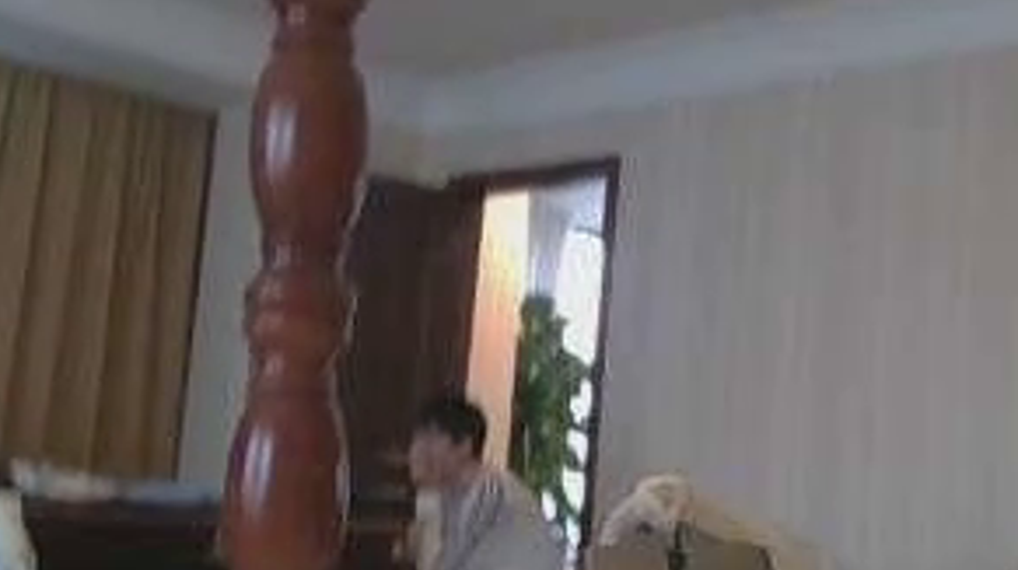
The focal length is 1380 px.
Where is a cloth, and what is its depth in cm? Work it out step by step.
Pixel: (484, 540)
Opposite edges: (414, 535), (557, 535)
Size in pixels = 557 − 414 = 143 px
True size ≈ 41.0 cm
Distance from the camera = focal length × true size ÷ size in pixels = 1380 × 41.0 ÷ 143 = 395.7 cm
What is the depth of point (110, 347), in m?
5.244
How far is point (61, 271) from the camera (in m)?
5.095
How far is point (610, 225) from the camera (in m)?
5.009
